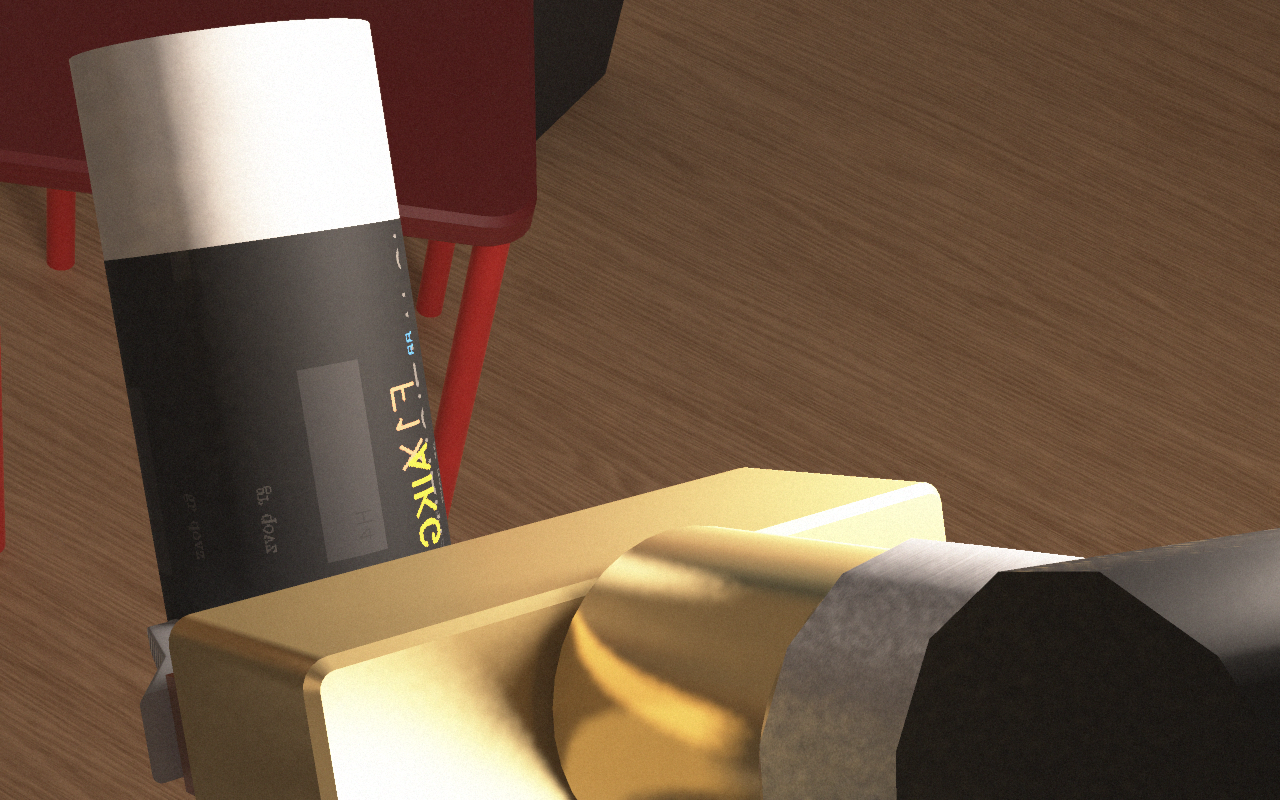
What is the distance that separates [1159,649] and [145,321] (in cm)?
25.0

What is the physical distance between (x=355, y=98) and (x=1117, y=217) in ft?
7.03

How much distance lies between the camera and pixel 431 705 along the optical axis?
261mm

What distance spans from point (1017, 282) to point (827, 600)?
207.4 cm

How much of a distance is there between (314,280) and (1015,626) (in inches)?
8.30

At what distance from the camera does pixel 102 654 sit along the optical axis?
5.255 ft

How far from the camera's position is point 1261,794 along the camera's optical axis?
0.485ft

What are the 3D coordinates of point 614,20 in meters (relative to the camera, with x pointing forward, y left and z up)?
(2.291, 0.031, 0.465)

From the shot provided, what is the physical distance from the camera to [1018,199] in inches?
93.54

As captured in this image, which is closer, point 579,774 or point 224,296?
point 579,774

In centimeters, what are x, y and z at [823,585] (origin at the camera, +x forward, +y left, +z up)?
(23.9, -2.3, -2.4)

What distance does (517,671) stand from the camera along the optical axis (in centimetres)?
26.9

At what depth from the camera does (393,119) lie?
1457 millimetres

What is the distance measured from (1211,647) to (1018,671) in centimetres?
2.8

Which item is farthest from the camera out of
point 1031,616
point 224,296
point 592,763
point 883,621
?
point 224,296

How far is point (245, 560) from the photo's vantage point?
0.36 meters

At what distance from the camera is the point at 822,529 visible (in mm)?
302

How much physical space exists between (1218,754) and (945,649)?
0.04 meters

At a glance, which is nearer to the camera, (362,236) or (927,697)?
(927,697)

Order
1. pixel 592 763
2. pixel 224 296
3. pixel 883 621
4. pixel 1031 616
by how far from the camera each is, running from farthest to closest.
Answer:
pixel 224 296
pixel 592 763
pixel 883 621
pixel 1031 616

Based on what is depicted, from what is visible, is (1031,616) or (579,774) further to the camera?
(579,774)

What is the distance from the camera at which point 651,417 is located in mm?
1952

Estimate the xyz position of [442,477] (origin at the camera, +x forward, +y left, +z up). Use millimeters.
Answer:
(1602, 169, -66)
